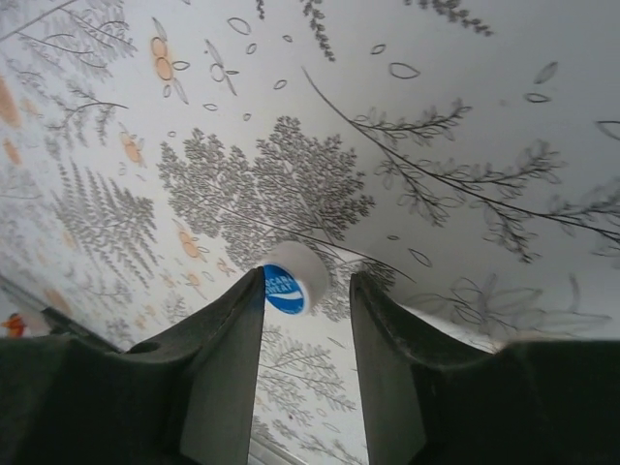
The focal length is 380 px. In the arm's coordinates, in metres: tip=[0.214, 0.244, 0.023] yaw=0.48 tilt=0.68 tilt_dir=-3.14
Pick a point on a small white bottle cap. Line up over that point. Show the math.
Small white bottle cap: pixel (295, 273)
Going straight down, the gripper lands at: (307, 279)
Error right in the image ≈ -0.004 m
Error up in the image ≈ 0.002 m
Image right, in the arm's axes = (cos(yaw), sin(yaw)) = (cos(0.48), sin(0.48)) = (0.887, 0.462)
Image up, in the arm's axes = (-sin(yaw), cos(yaw)) = (-0.462, 0.887)
Move = error right · image right + error up · image up = -0.004 · (0.887, 0.462) + 0.002 · (-0.462, 0.887) = (-0.004, 0.000) m
Goal = tip + move = (0.214, 0.244) + (-0.004, 0.000) = (0.210, 0.244) m
Length of the move = √((-0.004)² + 0.000²) = 0.004 m
Lined up already (within 0.02 m)? 0.004 < 0.02, so yes
